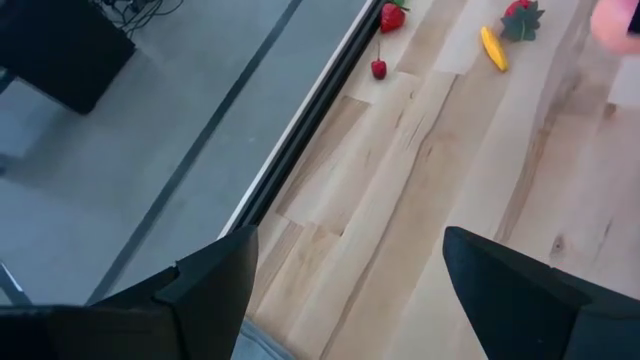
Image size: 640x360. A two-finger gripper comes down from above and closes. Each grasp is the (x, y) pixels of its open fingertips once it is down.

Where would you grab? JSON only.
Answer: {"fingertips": [[367, 84], [391, 60]]}

